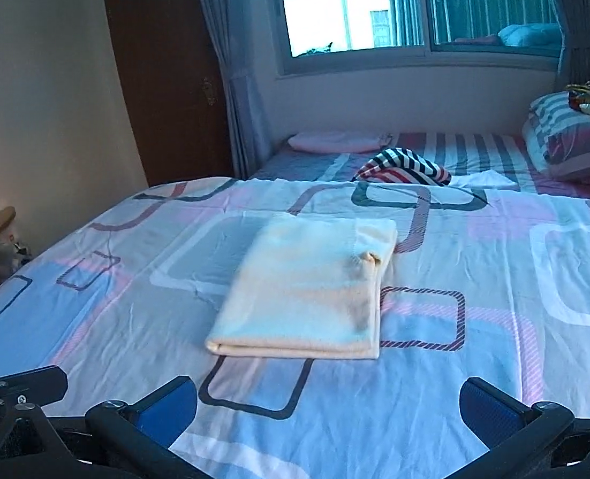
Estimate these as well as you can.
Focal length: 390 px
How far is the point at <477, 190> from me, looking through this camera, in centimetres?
Roughly 69.6 centimetres
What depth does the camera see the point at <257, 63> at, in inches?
Roughly 87.8 inches
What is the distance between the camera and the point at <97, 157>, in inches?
Roughly 99.6 inches
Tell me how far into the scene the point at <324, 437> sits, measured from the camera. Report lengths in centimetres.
Roughly 31.4 centimetres
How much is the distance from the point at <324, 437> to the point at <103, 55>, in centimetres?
Roughly 297.1 centimetres
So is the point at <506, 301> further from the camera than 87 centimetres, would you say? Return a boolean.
False
